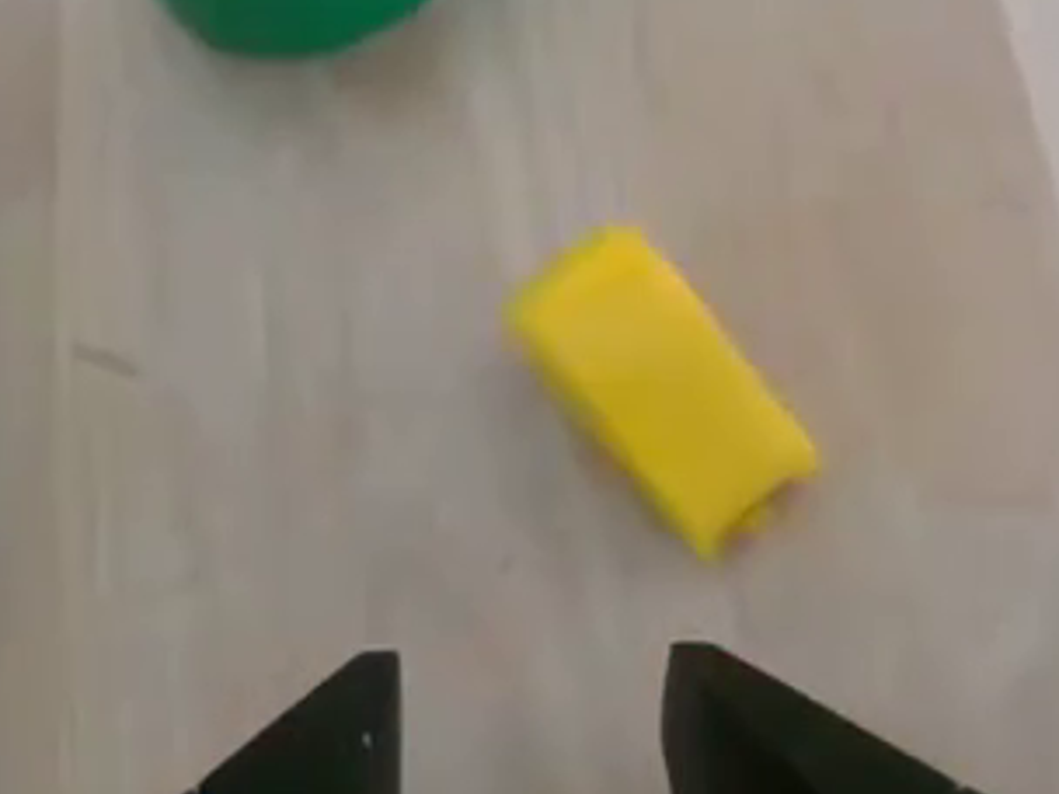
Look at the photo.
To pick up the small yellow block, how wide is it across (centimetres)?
1.9 cm.
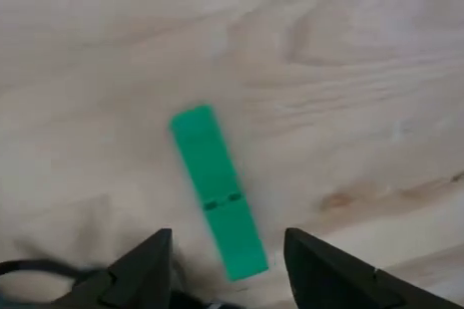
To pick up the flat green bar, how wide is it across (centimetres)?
1.8 cm.
